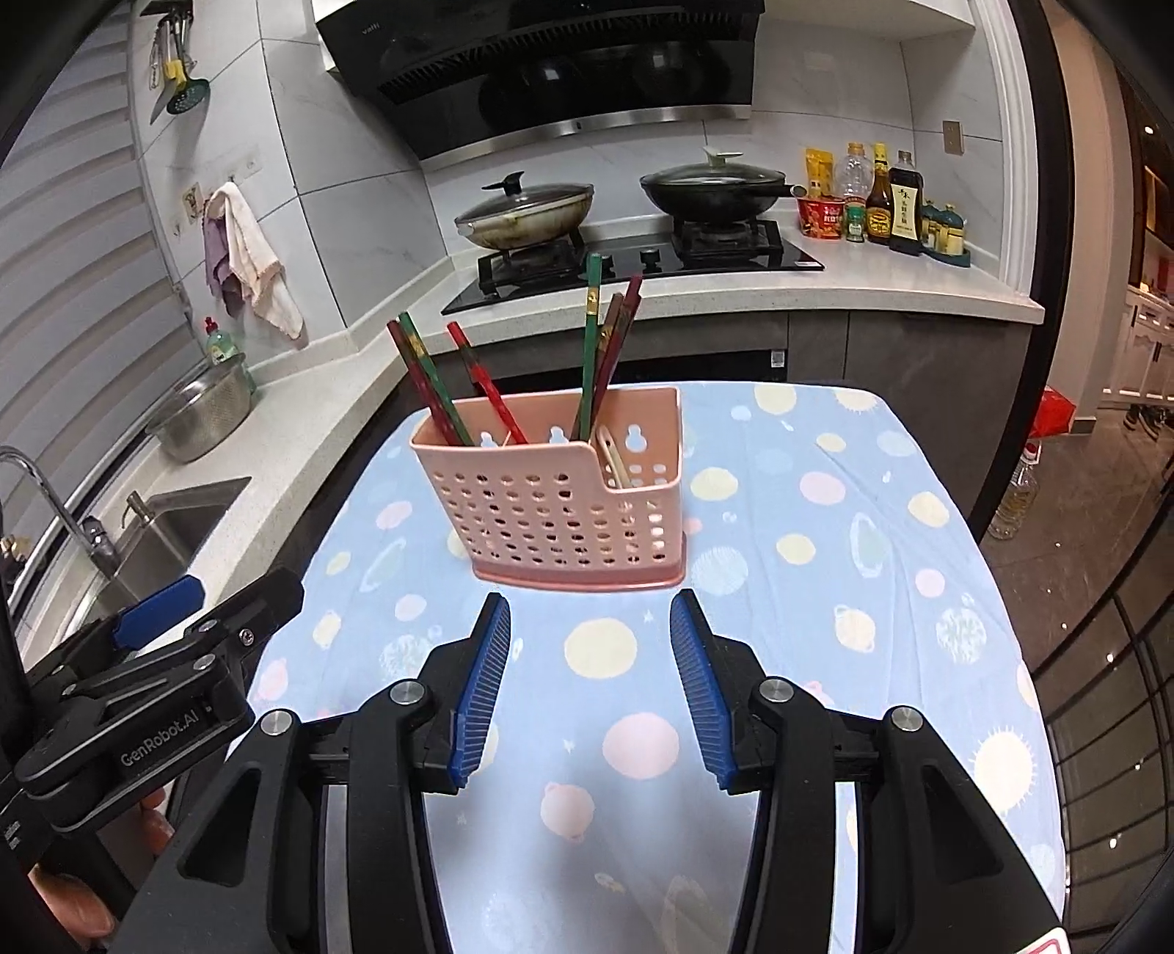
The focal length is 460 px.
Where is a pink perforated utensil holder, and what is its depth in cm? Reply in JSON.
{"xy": [536, 514], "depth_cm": 31.6}
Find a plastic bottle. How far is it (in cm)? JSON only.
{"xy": [853, 170], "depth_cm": 83.2}
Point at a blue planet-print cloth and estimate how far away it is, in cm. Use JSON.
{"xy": [593, 833], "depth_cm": 22.2}
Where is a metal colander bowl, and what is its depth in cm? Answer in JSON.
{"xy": [205, 409], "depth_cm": 60.8}
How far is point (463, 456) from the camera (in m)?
0.291
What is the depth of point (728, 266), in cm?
75.8
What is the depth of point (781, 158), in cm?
91.1
